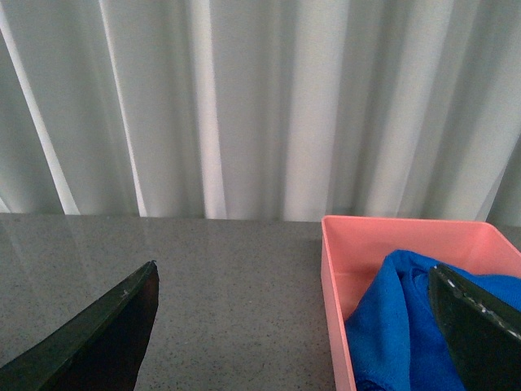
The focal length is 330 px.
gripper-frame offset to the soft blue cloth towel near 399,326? right 13.3cm; down 20.7cm; forward 14.5cm
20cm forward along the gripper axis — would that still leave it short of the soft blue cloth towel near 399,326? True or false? false
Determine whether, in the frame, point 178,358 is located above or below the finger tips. below
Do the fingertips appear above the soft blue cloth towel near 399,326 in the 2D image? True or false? true
